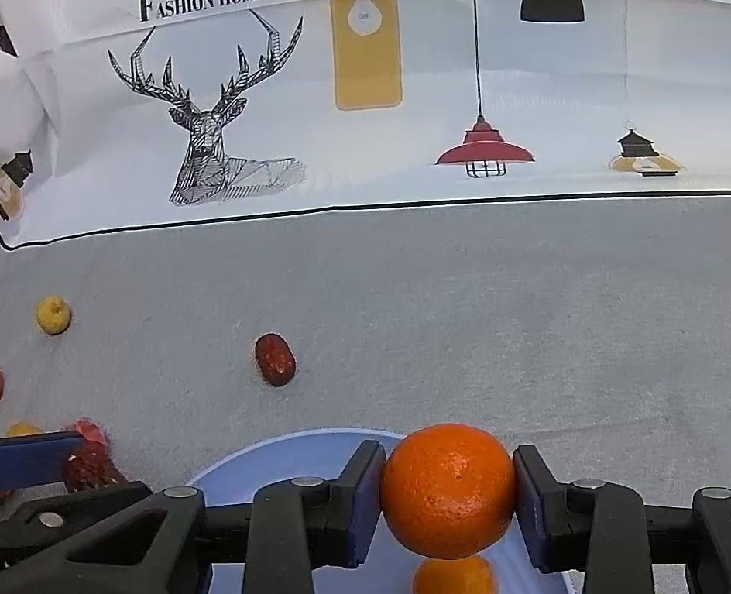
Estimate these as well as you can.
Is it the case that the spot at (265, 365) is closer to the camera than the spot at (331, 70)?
Yes
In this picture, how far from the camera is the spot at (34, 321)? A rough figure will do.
It's roughly 16in from the lens.
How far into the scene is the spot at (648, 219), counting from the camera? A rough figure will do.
16in.
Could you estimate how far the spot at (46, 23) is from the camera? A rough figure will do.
I'd estimate 19in.
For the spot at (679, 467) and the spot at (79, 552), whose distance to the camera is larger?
The spot at (679, 467) is farther.
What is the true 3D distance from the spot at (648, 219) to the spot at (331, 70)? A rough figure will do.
Roughly 12in.
